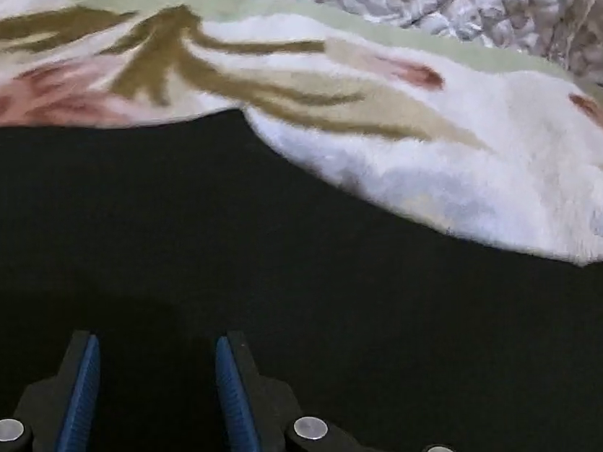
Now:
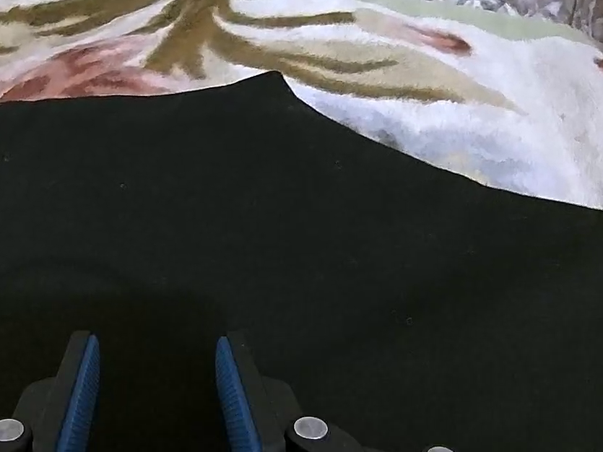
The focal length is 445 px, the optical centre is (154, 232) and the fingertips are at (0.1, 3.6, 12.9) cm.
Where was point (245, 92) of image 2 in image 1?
[206, 129]
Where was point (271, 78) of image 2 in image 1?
[232, 116]
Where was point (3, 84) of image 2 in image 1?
out of view
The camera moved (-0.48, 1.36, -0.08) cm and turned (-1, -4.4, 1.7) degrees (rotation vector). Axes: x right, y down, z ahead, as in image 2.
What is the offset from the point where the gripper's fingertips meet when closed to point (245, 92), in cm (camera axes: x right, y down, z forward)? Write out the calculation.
Match in image 1: (206, 129)
Lens distortion: too large to triangulate
Depth by eye: about 20.3 cm
Right of the camera: about 4.4 cm
Down from the camera: about -6.7 cm
From the fingertips = (right, down, depth) - fingertips = (4.4, -6.7, 20.3) - (0.1, 3.6, 12.9) = (4.3, -10.3, 7.4) cm
Between the fingers? no
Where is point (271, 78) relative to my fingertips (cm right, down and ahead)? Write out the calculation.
Match in image 1: (232, 116)
Lens distortion: too large to triangulate
Depth by eye: about 20.4 cm
Right of the camera: about 5.8 cm
Down from the camera: about -7.6 cm
From the fingertips = (right, down, depth) - fingertips = (5.8, -7.6, 20.4) - (0.1, 3.6, 12.9) = (5.7, -11.2, 7.5) cm
Between the fingers? no
